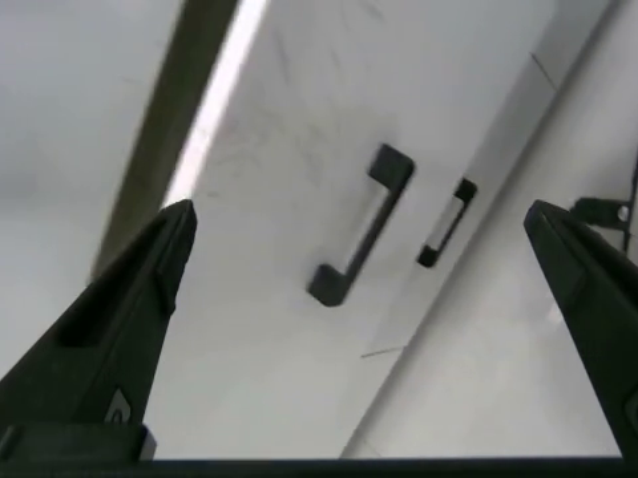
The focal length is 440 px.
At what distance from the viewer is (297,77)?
0.742ft

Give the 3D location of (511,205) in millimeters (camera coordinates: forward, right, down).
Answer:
(471, 211, -37)

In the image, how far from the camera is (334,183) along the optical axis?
0.278 metres

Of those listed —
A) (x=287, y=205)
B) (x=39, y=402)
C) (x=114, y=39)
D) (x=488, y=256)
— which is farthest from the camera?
(x=488, y=256)

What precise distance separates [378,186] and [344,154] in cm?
4.4

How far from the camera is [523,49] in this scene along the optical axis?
32.6 centimetres

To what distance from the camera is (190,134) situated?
0.719 ft

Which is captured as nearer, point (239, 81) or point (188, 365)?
point (239, 81)

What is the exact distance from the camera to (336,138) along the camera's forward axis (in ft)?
0.856

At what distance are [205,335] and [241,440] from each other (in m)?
0.147

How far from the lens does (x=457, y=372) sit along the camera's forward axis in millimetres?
646

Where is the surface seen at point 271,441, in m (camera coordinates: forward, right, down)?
(0.411, -0.044, 0.191)

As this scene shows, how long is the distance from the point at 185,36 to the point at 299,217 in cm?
11.7

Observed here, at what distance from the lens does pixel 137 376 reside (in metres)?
0.091

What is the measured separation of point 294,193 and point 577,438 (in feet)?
1.710

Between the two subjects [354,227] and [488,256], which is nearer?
[354,227]

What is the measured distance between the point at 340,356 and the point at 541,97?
0.304m

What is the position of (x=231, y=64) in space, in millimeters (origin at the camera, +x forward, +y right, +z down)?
(207, -40, -82)

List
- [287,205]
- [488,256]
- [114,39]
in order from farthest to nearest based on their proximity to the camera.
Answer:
[488,256]
[287,205]
[114,39]

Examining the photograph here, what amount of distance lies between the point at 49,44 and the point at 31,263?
10.3 cm

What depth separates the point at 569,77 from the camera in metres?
0.416

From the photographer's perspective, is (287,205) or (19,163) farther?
(287,205)

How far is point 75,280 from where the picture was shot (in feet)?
0.768
